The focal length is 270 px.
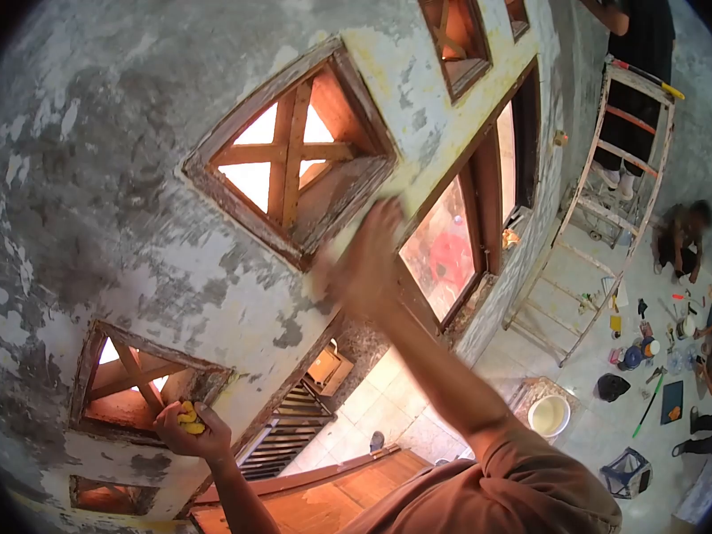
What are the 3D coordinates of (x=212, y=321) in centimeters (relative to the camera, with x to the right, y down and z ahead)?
(-15.8, 6.0, 26.7)

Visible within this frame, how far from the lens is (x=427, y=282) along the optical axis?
0.810m

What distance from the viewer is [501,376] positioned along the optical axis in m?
1.815

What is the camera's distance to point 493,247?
982 mm

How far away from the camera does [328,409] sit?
2573 millimetres

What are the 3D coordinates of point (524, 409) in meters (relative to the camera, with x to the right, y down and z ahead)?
(0.907, 0.773, 1.125)

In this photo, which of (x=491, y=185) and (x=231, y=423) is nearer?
(x=231, y=423)

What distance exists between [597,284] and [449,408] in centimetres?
267.4

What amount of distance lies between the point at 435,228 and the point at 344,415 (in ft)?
6.803

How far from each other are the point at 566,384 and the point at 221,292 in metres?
2.622

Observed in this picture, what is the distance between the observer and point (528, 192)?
1.134 meters

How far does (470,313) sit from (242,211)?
111.3cm

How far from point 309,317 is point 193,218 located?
216mm

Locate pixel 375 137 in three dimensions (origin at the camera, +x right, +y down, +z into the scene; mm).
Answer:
(25, -164, 321)

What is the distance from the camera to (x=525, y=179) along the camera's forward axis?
3.582 feet

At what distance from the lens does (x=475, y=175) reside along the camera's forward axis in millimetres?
698

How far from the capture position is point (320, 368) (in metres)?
2.516

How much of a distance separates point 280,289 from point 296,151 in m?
0.165

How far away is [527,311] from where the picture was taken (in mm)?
2107
